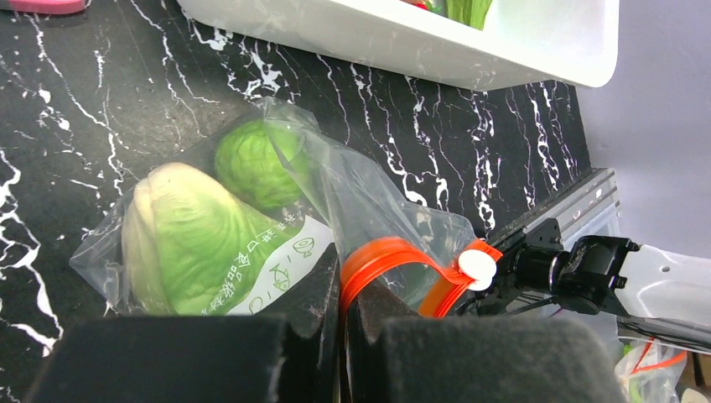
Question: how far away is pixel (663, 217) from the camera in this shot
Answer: 60.2 centimeters

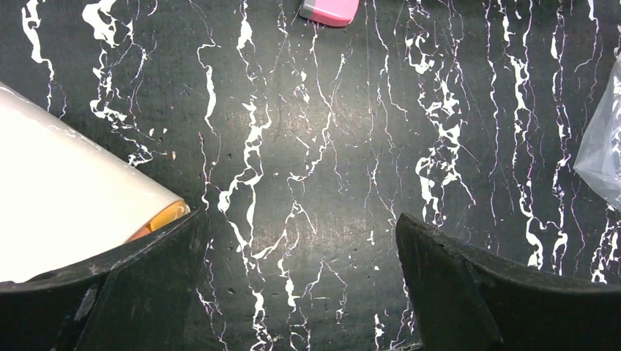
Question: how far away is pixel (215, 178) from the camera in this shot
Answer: 30.6 centimeters

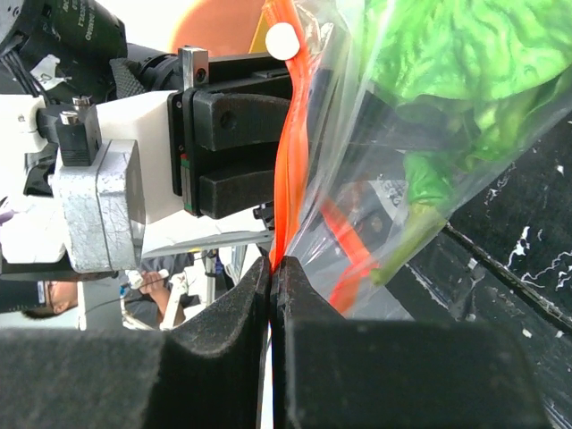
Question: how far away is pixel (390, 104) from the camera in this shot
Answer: 16.9 centimeters

